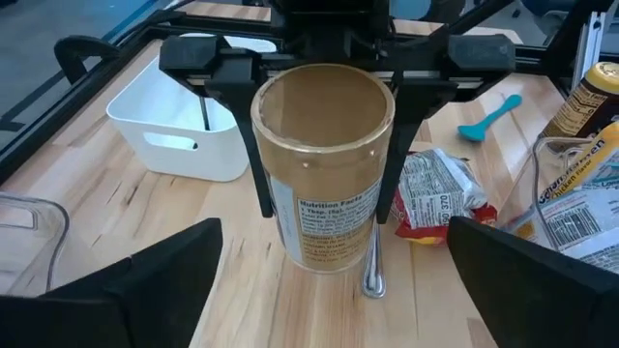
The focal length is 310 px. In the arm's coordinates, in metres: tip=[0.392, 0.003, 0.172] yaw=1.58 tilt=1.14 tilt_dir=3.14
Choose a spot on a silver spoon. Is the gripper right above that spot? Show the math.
Silver spoon: at (372, 281)
Where the gripper would land: below the image
Error right in the image ≈ 0.049 m
Error up in the image ≈ 0.073 m
Image right, in the arm's axes = (cos(yaw), sin(yaw)) = (cos(1.58), sin(1.58)) = (-0.009, 1.000)
Image up, in the arm's axes = (-sin(yaw), cos(yaw)) = (-1.000, -0.009)
Move = error right × image right + error up × image up = 0.049 × (-0.009, 1.000) + 0.073 × (-1.000, -0.009) = (-0.073, 0.048) m
New position = tip + move = (0.392, 0.003) + (-0.073, 0.048) = (0.319, 0.051) m
Distance to move = √((-0.073)² + 0.048²) = 0.087 m
Lined up (within 0.02 m)? 0.087 ≥ 0.02, so no
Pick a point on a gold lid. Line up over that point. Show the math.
Gold lid: at (603, 73)
Where the gripper would land: below the image
Error right in the image ≈ 0.314 m
Error up in the image ≈ 0.262 m
Image right, in the arm's axes = (cos(yaw), sin(yaw)) = (cos(1.58), sin(1.58)) = (-0.009, 1.000)
Image up, in the arm's axes = (-sin(yaw), cos(yaw)) = (-1.000, -0.009)
Move = error right × image right + error up × image up = 0.314 × (-0.009, 1.000) + 0.262 × (-1.000, -0.009) = (-0.265, 0.312) m
New position = tip + move = (0.392, 0.003) + (-0.265, 0.312) = (0.127, 0.315) m
Distance to move = √((-0.265)² + 0.312²) = 0.409 m
Already lined up (within 0.02 m)? 0.409 ≥ 0.02, so no
